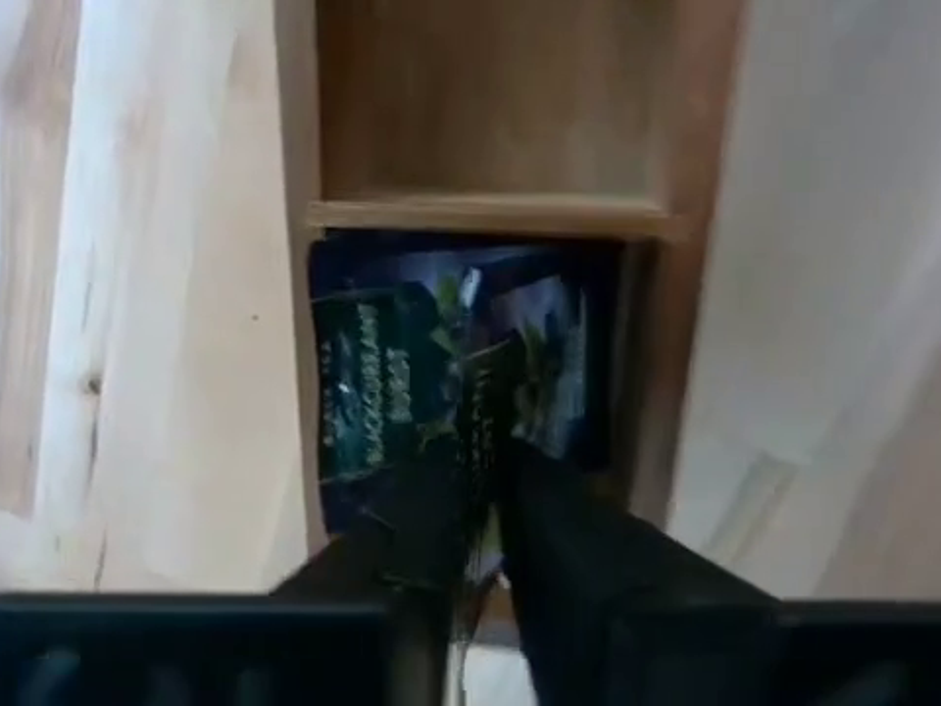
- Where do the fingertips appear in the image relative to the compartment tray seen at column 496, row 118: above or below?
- Below
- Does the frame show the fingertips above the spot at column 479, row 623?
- Yes
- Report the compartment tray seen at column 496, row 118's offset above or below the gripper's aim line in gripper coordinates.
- Up: 57 mm
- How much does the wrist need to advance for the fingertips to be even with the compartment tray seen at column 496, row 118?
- 66 mm
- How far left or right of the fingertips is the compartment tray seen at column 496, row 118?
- Right: 6 mm
